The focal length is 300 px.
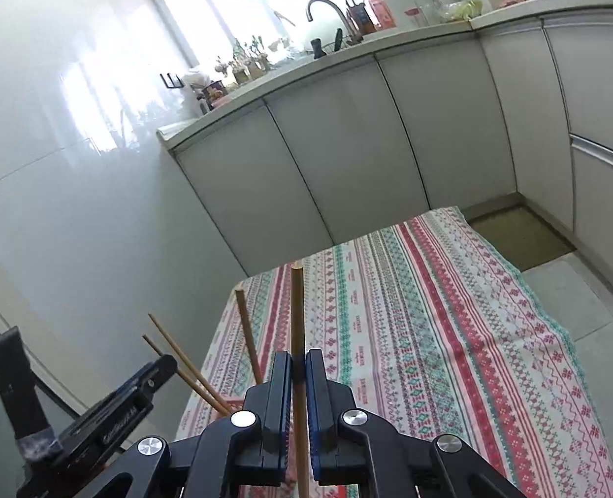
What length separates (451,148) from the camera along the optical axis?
980 mm

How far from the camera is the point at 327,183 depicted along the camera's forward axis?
3.569 ft

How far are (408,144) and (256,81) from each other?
894 millimetres

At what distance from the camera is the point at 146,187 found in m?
0.858

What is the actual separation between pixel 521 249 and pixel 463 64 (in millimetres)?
681

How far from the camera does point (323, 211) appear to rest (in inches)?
44.92

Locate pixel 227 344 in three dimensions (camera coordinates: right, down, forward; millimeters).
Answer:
(-165, 197, 594)

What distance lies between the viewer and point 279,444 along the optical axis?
0.222 feet

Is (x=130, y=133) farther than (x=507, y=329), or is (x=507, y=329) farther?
(x=130, y=133)

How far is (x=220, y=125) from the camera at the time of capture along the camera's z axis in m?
0.998

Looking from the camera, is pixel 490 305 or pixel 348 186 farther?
pixel 348 186

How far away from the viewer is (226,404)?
12.40 inches

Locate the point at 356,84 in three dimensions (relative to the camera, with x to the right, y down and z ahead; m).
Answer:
(0.167, -0.555, 0.907)

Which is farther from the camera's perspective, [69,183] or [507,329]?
[69,183]

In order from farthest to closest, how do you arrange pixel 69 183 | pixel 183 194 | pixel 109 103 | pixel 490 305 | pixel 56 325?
pixel 183 194
pixel 109 103
pixel 69 183
pixel 56 325
pixel 490 305

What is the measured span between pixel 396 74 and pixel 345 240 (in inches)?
26.13

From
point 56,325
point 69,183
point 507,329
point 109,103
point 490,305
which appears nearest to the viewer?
point 507,329

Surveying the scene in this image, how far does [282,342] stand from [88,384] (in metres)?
0.355

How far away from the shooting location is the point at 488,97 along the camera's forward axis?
86.3cm

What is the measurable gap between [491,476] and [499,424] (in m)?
0.294

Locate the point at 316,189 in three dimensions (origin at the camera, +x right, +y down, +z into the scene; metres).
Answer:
(0.038, -0.217, 1.101)

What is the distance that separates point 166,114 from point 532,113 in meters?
1.347

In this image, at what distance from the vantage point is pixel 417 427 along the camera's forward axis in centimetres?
29.2
